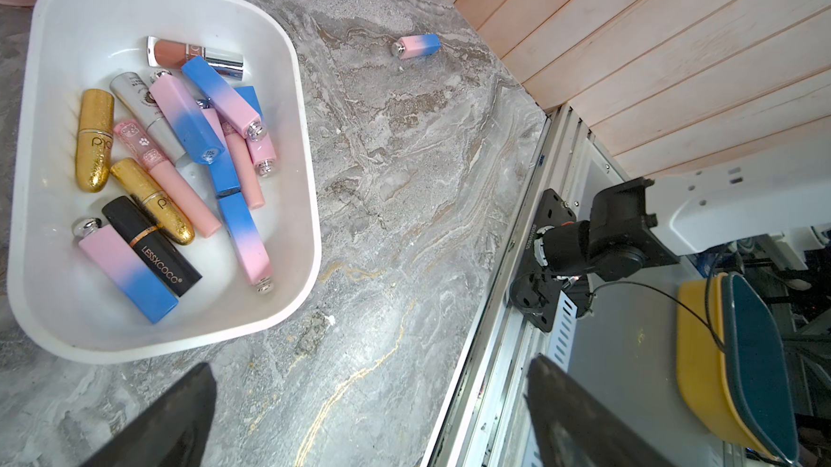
What is the depth gap between the gripper fingertips and the storage box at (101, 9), along the approach direction only? I need it in centimeters. Round it.

20 centimetres

Where is the storage box left-right relative to the gripper fingers, and how far? I need it in centimeters. Round it.

Left by 19 centimetres

quick one: wrist camera frame, up or down for the fingers to point at the storage box

Up

